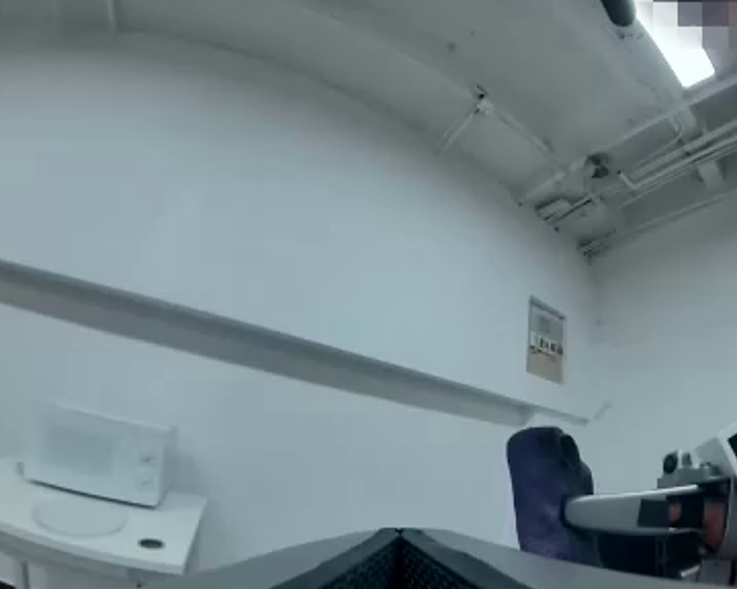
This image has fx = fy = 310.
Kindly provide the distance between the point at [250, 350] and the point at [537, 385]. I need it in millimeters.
1724 mm
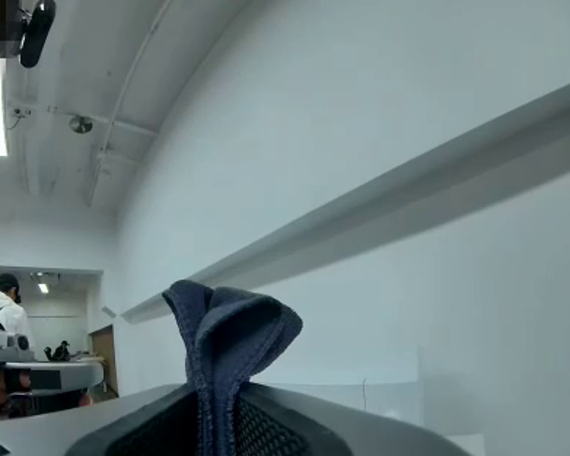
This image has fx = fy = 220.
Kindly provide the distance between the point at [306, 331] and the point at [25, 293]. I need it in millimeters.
6349 mm
